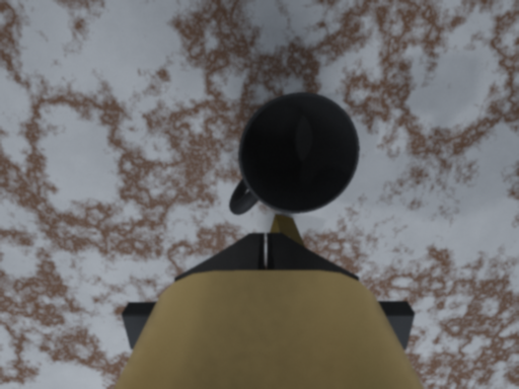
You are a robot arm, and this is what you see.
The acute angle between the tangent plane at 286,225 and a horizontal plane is 90 deg.
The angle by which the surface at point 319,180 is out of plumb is 3 deg.
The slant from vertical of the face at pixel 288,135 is 90 deg.
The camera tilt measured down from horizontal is 71 deg.
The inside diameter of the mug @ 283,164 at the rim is 2.8 inches.
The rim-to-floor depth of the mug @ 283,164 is 3.4 inches.
